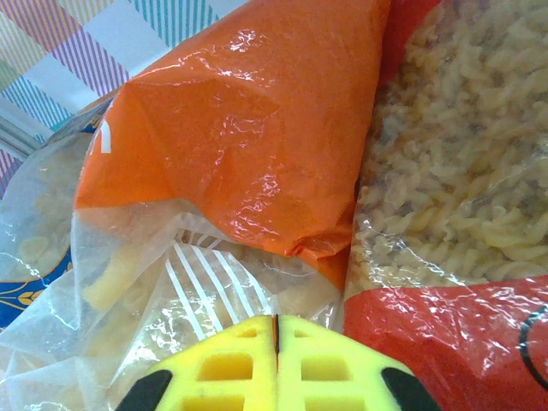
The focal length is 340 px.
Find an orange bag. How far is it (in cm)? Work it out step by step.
Location: (276, 57)
Endpoints: (113, 102), (364, 144)
Span in the image = sqrt((364 - 113)**2 + (144 - 102)**2) = 254 px
Actual span ~ 9.4 cm
Distance from the camera = focal length * actual span / span in the image = 340 * 9.4 / 254 = 12.6 cm
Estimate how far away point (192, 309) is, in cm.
12.4
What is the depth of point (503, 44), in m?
0.104
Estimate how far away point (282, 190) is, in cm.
12.3
